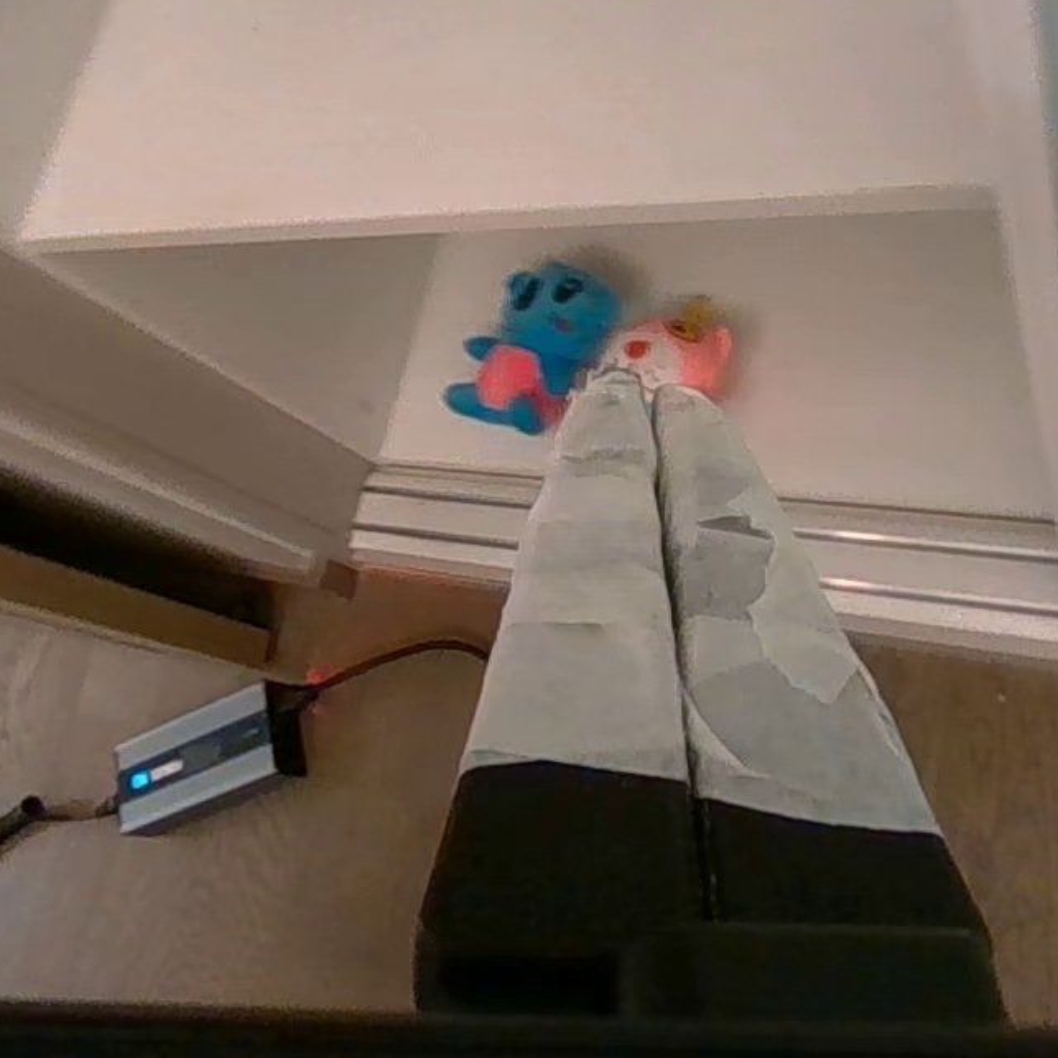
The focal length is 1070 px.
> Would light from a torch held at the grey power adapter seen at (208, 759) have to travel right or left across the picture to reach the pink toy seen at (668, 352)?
right
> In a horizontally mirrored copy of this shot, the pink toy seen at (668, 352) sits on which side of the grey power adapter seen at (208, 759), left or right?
left
